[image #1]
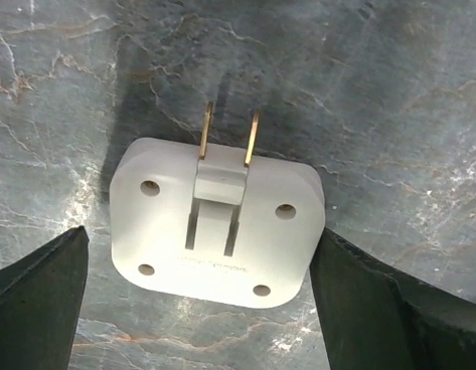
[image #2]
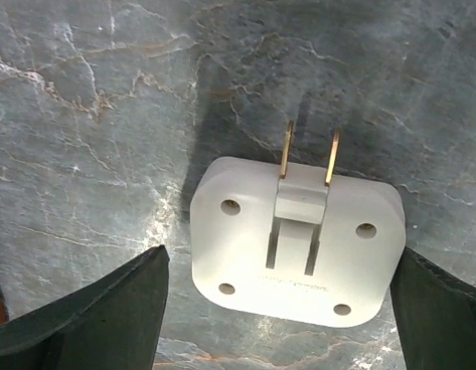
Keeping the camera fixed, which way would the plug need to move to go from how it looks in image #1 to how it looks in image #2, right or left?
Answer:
right
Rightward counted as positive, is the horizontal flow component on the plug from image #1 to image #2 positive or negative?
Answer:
positive
